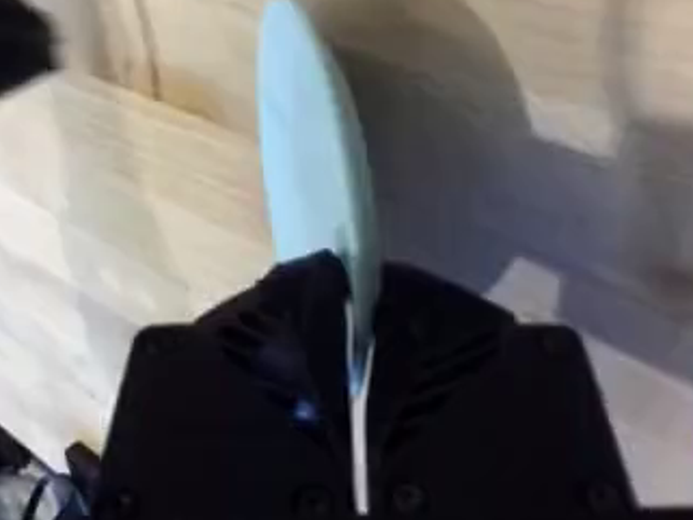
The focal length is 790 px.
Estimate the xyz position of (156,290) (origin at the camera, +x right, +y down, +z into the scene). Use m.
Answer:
(-0.090, 0.014, 0.374)

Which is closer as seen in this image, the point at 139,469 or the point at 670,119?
the point at 139,469

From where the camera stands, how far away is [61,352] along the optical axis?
1.602ft

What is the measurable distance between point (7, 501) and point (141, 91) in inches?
47.66

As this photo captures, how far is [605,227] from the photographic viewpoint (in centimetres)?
20.4

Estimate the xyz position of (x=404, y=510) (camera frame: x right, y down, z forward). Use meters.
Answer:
(0.008, 0.035, 0.111)

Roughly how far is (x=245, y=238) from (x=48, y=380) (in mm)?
285

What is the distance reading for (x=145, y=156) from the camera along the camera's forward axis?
1.076 ft

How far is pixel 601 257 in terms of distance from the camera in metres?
0.210

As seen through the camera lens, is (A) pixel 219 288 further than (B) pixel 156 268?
No

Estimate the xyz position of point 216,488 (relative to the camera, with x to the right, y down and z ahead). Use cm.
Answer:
(-1.9, 3.4, 11.8)

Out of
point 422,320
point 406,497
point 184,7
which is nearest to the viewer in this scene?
point 406,497

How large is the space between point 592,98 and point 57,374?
0.420 m

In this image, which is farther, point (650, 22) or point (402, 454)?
point (650, 22)

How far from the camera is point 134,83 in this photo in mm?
307

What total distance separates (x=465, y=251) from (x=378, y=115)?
4.9 cm

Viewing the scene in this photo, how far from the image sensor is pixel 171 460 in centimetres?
12.4

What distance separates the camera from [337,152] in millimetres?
186

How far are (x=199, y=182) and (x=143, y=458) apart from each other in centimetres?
19.9

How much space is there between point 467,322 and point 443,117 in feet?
0.271

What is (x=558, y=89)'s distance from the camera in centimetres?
19.4

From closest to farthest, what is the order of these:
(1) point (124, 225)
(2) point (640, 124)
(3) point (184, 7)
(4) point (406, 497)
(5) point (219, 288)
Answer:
(4) point (406, 497) → (2) point (640, 124) → (3) point (184, 7) → (5) point (219, 288) → (1) point (124, 225)

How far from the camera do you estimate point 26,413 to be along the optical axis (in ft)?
1.929
